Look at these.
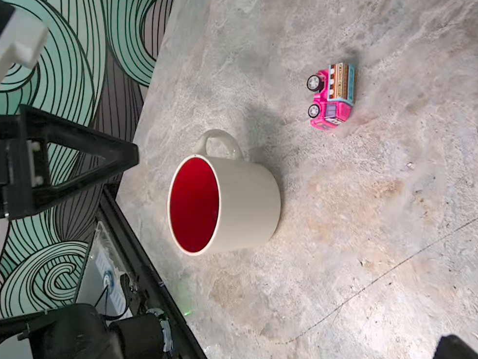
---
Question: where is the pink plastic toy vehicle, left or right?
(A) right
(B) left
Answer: (A) right

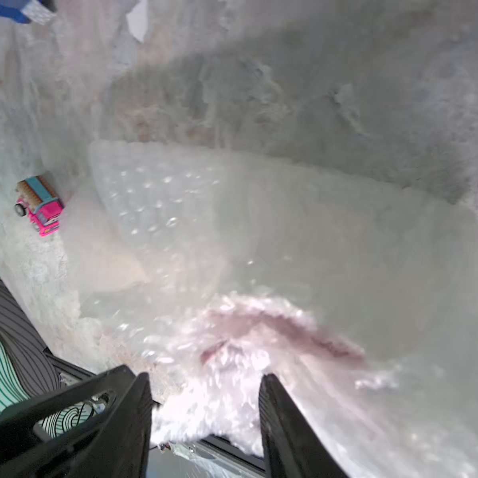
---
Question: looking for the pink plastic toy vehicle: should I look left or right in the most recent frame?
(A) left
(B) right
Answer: (A) left

